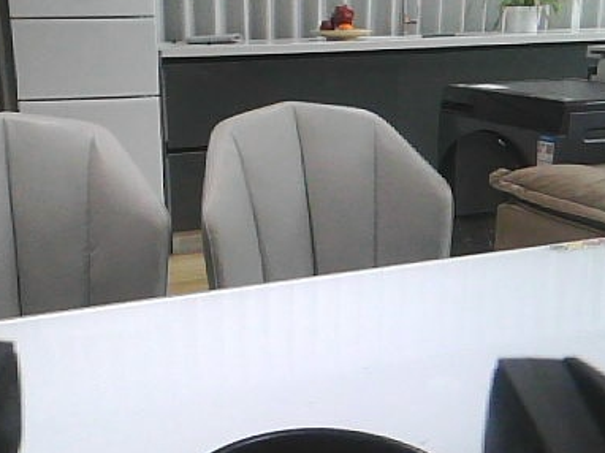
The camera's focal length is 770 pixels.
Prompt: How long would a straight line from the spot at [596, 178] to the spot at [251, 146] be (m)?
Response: about 0.87 metres

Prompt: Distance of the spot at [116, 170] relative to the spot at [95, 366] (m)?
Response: about 0.62 metres

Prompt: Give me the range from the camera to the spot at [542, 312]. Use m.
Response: about 0.87 metres

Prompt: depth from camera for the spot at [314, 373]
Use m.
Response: about 0.73 metres

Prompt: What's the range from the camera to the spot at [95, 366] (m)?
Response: about 0.74 metres

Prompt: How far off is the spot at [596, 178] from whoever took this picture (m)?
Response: about 1.83 metres

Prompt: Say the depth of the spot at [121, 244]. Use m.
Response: about 1.29 metres

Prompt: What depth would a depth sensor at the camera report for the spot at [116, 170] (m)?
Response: about 1.30 metres

